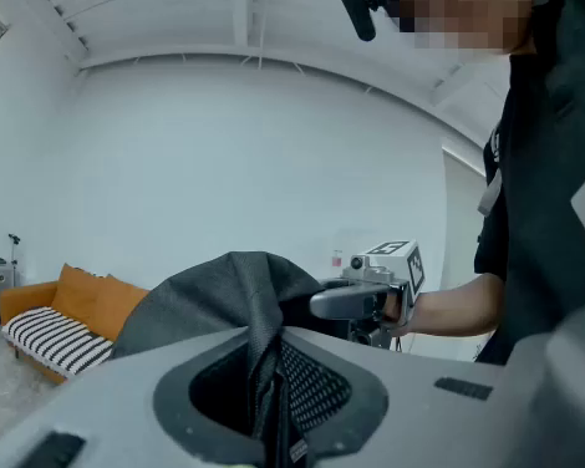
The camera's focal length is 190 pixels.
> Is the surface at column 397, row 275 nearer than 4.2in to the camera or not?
No.
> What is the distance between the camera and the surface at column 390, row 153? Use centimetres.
Roughly 153.9cm.
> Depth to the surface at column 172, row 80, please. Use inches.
It's 47.3in away.
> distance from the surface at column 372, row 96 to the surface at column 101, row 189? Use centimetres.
~258.5cm
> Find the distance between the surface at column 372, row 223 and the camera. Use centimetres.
About 145.2cm from the camera.
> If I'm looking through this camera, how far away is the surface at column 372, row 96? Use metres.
Looks like 1.559m.
